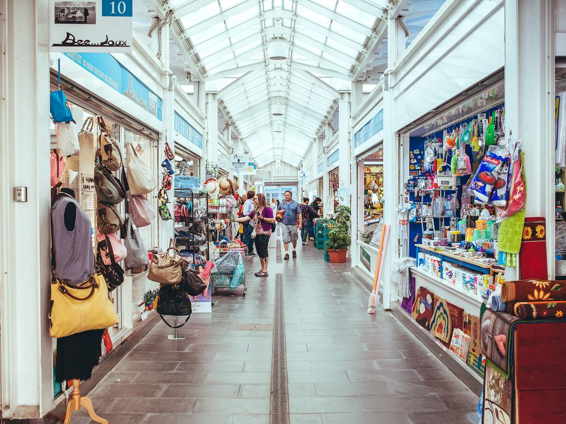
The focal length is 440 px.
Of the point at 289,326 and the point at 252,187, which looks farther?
the point at 252,187

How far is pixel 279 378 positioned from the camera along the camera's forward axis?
145 inches

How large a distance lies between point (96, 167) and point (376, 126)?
5.04m

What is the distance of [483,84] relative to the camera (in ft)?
11.9

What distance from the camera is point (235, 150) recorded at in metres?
19.5

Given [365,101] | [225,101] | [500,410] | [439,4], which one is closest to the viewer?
[500,410]

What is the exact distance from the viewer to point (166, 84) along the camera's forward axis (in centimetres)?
626

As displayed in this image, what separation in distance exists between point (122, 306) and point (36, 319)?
1.80 metres

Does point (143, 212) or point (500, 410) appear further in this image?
point (143, 212)

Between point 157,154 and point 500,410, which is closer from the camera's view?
point 500,410

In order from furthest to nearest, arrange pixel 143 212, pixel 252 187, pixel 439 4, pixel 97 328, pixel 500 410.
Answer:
pixel 252 187, pixel 439 4, pixel 143 212, pixel 97 328, pixel 500 410

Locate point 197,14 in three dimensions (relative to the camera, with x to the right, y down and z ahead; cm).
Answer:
(-139, -321, 707)

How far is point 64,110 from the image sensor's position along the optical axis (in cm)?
285

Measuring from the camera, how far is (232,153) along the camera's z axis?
17.5m

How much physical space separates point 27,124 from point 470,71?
3.37 meters

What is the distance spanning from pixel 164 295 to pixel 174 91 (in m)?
3.86

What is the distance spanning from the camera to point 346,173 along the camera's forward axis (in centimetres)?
1100

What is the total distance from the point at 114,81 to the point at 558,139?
12.5 feet

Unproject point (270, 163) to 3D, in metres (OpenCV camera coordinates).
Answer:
(-0.99, -4.06, 36.10)

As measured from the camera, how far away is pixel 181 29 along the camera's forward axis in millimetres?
7166

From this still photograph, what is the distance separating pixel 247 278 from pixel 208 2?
4936 mm

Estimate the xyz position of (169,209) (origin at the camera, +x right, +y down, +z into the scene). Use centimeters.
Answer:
(-165, -3, 636)

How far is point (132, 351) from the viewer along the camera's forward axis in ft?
14.4
